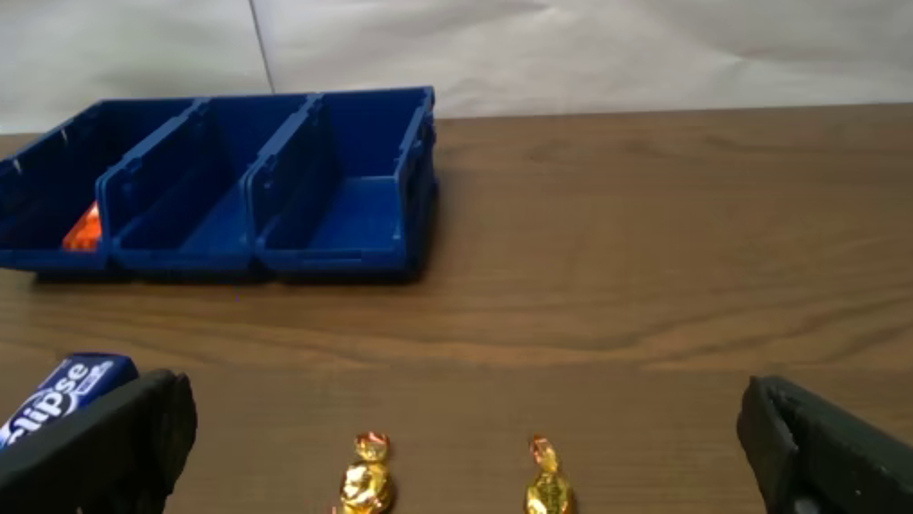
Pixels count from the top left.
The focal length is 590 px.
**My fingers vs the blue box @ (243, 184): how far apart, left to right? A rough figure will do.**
14 centimeters left

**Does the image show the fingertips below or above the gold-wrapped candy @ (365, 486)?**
above

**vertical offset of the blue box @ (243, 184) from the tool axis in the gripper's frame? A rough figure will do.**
9 centimeters down

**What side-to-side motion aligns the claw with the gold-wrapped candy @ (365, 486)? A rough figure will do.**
5 centimeters left

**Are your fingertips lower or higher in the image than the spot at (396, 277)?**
lower

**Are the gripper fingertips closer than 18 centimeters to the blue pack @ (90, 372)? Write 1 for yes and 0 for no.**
0

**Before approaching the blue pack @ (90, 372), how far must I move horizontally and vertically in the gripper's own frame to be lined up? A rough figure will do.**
20 centimeters left, 15 centimeters down

